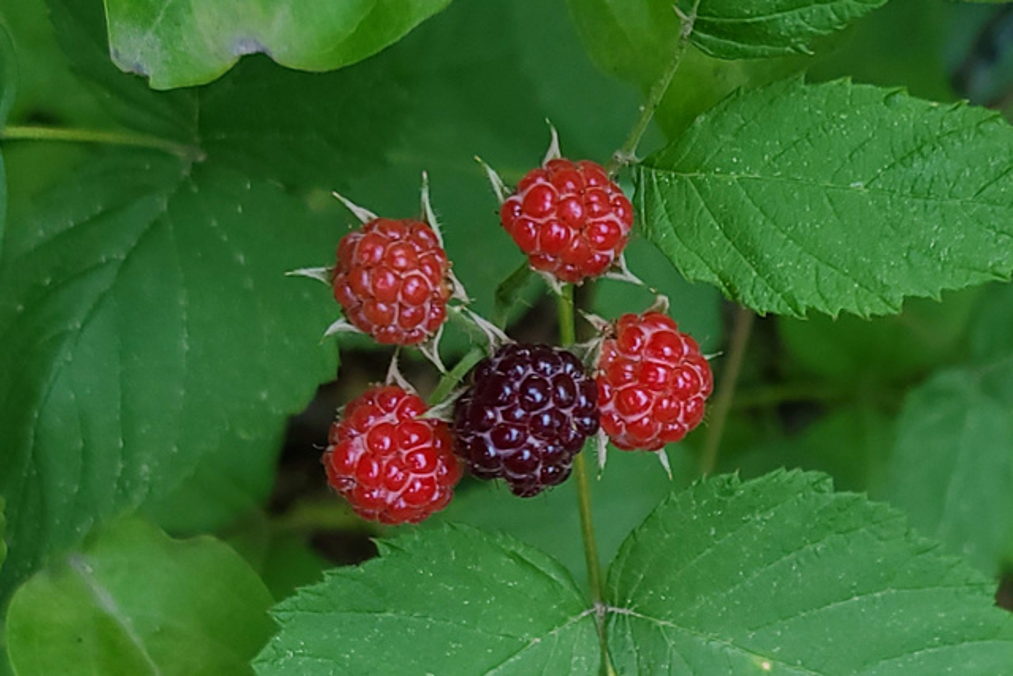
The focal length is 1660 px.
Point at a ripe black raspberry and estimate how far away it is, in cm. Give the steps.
Location: (526, 417)
Edge pixels: (486, 478), (567, 352)
Apparent size = sqrt((567 - 486)^2 + (478 - 352)^2) = 150 px
Real size: about 1.3 cm
Depth = focal length * real size / apparent size = 1660 * 1.3 / 150 = 14.4 cm
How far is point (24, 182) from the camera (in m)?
0.199
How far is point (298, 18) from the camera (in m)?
0.138
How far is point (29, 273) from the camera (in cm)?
17.0
